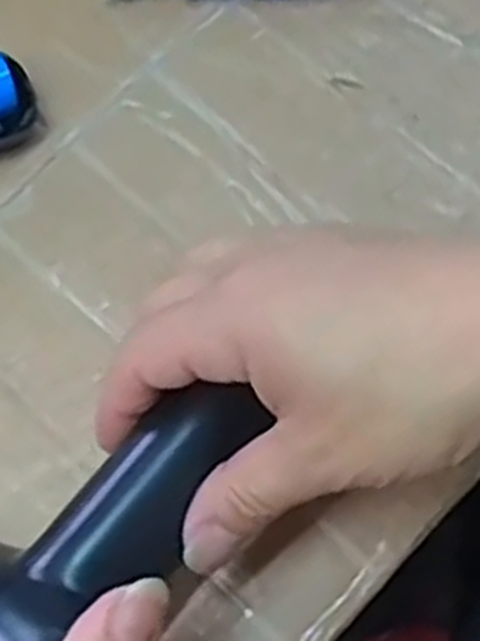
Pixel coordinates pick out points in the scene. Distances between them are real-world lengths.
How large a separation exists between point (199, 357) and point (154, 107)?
0.496 feet

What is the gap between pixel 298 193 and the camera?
38.1 cm

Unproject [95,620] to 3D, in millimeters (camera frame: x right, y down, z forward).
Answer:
(-37, 77, 258)

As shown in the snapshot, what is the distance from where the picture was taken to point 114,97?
397 millimetres

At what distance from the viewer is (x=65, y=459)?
13.75 inches

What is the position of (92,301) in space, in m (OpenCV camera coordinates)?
(-0.054, -0.007, 0.370)

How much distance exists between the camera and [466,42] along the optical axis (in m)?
0.399

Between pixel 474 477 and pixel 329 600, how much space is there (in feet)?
0.216

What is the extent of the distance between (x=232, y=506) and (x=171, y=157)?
0.503 ft

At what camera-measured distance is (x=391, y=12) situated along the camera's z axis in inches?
15.85

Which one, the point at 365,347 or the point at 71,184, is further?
the point at 71,184

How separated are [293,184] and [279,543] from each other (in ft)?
0.446

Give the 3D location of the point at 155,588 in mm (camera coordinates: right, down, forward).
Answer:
(-22, 70, 264)

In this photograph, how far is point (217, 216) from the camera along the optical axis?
377 mm

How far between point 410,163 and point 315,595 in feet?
0.544

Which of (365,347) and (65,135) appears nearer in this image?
(365,347)

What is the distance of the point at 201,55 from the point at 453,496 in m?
0.200

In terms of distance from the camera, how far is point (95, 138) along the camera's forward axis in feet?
1.281

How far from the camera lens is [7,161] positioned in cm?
39.1

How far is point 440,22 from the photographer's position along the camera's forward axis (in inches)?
15.85
